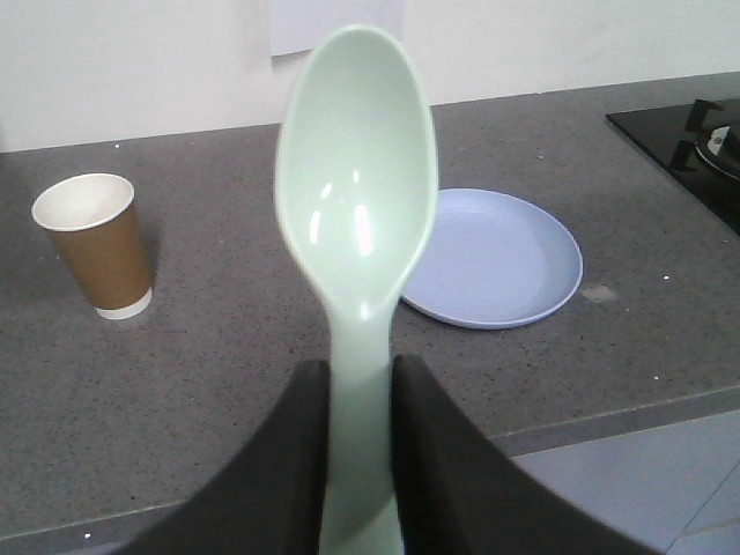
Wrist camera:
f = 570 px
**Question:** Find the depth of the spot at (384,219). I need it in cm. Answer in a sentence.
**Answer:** In this image, the depth of the spot at (384,219) is roughly 12.7 centimetres.

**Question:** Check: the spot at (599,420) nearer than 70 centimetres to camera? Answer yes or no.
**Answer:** Yes

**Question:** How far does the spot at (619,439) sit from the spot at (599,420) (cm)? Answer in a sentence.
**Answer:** Between the spot at (599,420) and the spot at (619,439), the distance is 5.3 centimetres.

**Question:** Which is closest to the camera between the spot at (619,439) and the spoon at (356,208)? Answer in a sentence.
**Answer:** Of the spot at (619,439) and the spoon at (356,208), the one in front from the camera's view is the spoon at (356,208).

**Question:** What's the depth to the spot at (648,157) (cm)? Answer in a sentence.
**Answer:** In this image, the depth of the spot at (648,157) is roughly 80.1 centimetres.

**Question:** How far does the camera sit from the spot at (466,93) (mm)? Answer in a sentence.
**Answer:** The camera sees the spot at (466,93) at a depth of 930 millimetres.

